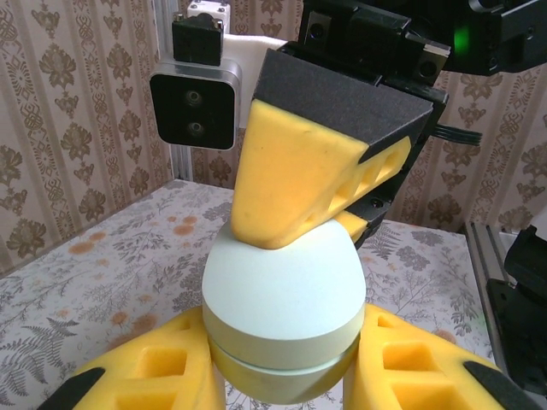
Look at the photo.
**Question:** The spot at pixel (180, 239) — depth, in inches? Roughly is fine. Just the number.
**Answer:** 25

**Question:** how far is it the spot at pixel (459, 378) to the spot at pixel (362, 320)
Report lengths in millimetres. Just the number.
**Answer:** 21

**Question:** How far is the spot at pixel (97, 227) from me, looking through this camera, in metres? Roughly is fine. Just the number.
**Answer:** 0.66

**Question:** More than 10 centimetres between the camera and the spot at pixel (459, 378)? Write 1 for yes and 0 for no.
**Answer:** 0

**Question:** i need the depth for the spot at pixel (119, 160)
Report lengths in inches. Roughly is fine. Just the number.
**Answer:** 29

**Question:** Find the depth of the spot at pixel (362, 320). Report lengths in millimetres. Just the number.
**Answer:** 73

